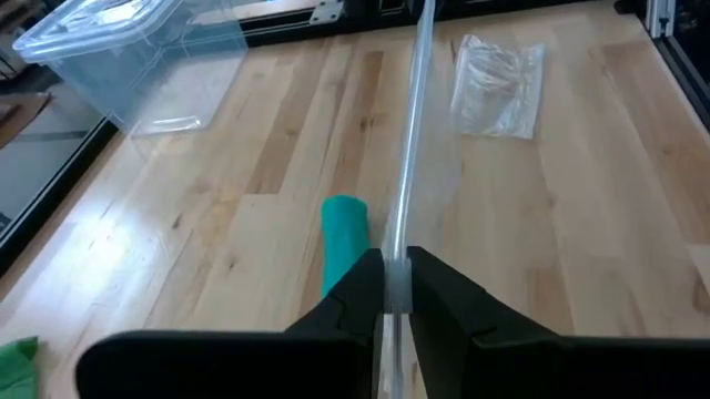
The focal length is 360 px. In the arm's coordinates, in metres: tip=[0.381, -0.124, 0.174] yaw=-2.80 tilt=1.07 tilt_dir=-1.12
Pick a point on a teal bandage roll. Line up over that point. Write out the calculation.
Teal bandage roll: at (344, 210)
Spot straight below the gripper: below the image
Offset right in the image ≈ -0.052 m
Offset up in the image ≈ 0.144 m
Image right, in the arm's axes = (cos(yaw), sin(yaw)) = (cos(-2.80), sin(-2.80)) = (-0.942, -0.335)
Image up, in the arm's axes = (-sin(yaw), cos(yaw)) = (0.335, -0.942)
Move = offset right · image right + offset up · image up = -0.052 · (-0.942, -0.335) + 0.144 · (0.335, -0.942) = (0.097, -0.118) m
Goal = tip + move = (0.381, -0.124) + (0.097, -0.118) = (0.478, -0.242) m
Distance to move = √(0.097² + (-0.118)²) = 0.153 m
Already lined up (within 0.02 m)? 0.153 ≥ 0.02, so no
